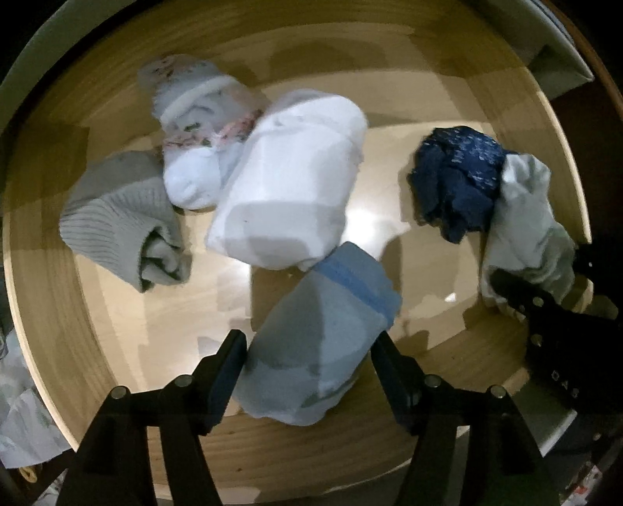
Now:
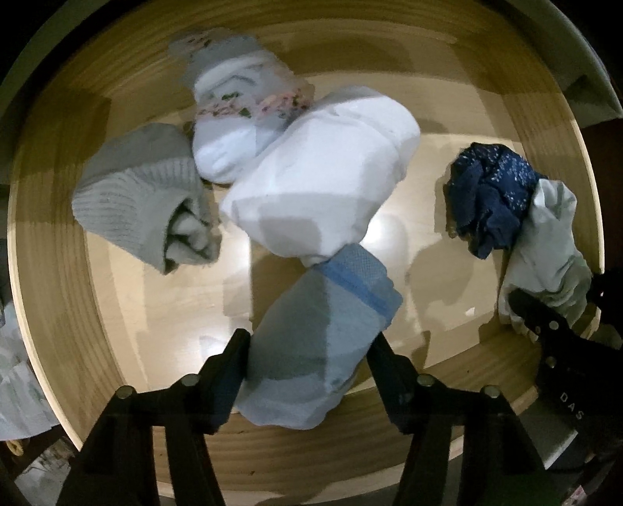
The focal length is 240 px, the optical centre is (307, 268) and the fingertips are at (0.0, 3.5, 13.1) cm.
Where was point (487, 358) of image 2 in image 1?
[473, 342]
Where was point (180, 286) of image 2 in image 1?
[163, 301]
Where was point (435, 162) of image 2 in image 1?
[398, 153]
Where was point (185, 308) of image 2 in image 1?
[171, 321]
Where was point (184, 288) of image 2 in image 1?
[168, 303]
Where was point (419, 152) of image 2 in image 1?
[381, 145]
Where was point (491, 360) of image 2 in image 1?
[477, 344]
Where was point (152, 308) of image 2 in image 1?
[141, 321]
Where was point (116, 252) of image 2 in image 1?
[103, 271]
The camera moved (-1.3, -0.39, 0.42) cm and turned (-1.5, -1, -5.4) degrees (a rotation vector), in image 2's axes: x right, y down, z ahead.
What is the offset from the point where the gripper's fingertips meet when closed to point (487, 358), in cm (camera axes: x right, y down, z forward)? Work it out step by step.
Match in image 1: (473, 342)
Lens distortion: too large to triangulate
Depth ~ 12.4 cm
Right of the camera ~ 12.6 cm
Down from the camera ~ 6.3 cm
From the fingertips = (right, down, depth) - fingertips = (12.6, 6.3, 12.4) - (0.0, 3.5, 13.1) = (12.6, 2.8, -0.7) cm
Would the fingertips close on that exact spot? no
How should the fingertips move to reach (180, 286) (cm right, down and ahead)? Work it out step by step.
Match in image 1: (163, 301)
Lens distortion: too large to triangulate
Depth ~ 12.0 cm
Right of the camera ~ -7.1 cm
Down from the camera ~ 1.0 cm
From the fingertips = (right, down, depth) - fingertips = (-7.1, 1.0, 12.0) - (0.0, 3.5, 13.1) = (-7.1, -2.5, -1.1) cm
Would the fingertips close on that exact spot? no
